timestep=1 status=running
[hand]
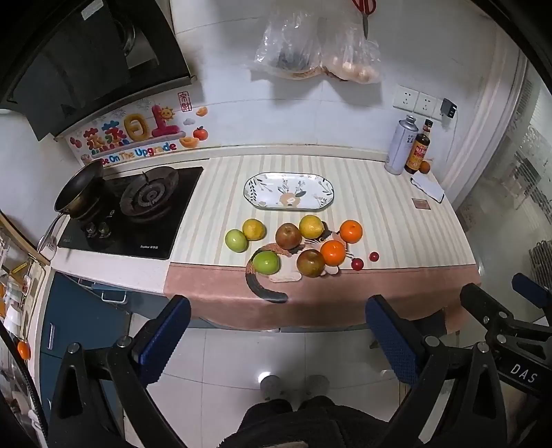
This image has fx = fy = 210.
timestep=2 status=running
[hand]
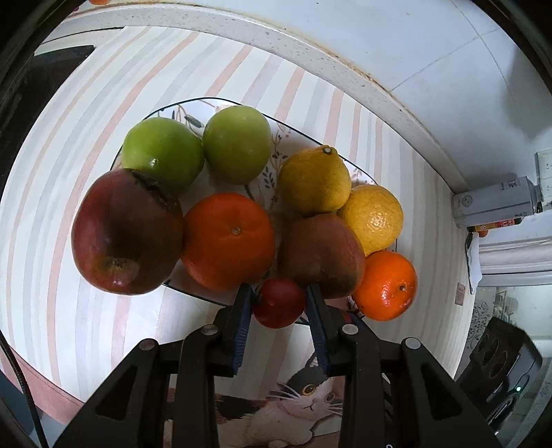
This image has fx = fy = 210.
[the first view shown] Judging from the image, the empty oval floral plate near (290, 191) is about 28.6cm long.
